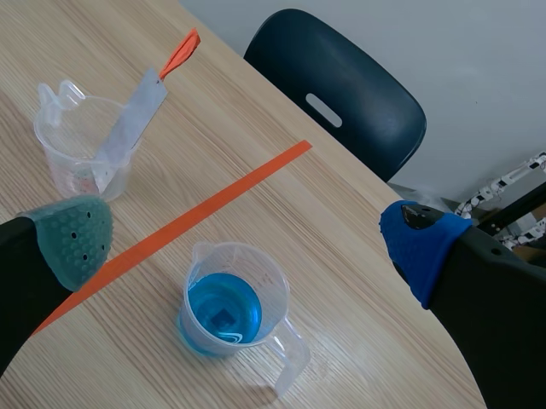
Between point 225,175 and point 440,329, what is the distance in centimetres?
37.2

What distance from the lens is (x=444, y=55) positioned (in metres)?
1.178

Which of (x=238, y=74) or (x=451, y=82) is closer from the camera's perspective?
(x=238, y=74)

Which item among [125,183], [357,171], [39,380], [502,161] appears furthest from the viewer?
[502,161]

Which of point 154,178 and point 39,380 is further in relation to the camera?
point 154,178

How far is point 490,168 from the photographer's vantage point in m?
1.640

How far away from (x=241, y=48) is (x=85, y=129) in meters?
0.870

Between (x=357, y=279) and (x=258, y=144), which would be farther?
(x=258, y=144)

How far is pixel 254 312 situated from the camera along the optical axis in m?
0.344

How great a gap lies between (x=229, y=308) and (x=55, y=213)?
285 mm

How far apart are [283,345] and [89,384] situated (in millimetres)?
169

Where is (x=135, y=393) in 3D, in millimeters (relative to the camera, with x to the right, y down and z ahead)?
(-126, 168, 290)

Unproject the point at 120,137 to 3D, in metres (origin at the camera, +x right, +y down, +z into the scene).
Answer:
(-0.168, -0.070, 0.355)

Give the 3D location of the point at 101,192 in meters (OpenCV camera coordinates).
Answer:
(-0.186, -0.011, 0.347)

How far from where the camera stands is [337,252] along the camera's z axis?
0.471 m

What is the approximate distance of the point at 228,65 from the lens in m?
0.628

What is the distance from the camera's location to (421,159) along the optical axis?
1.623 meters

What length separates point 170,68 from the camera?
1.016ft

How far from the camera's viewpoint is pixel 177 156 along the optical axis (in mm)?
457

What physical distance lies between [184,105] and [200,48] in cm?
17.3

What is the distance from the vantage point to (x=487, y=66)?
1.202 m

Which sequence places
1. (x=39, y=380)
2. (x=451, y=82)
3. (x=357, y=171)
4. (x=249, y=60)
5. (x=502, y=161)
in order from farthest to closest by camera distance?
(x=502, y=161)
(x=451, y=82)
(x=249, y=60)
(x=357, y=171)
(x=39, y=380)

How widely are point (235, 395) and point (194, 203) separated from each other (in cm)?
22.4
